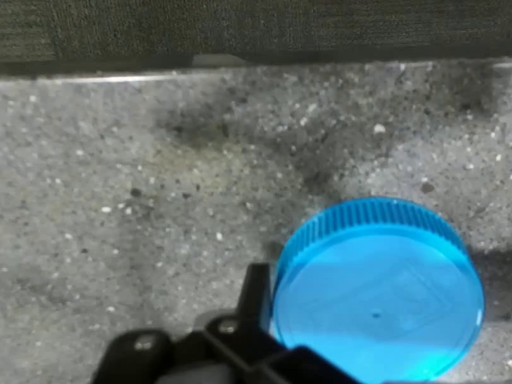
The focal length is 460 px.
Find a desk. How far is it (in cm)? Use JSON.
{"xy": [57, 208], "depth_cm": 16.2}
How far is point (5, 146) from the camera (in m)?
0.152
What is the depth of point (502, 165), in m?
0.152
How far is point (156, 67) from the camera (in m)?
0.144
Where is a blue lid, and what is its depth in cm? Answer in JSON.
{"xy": [379, 294], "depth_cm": 14.6}
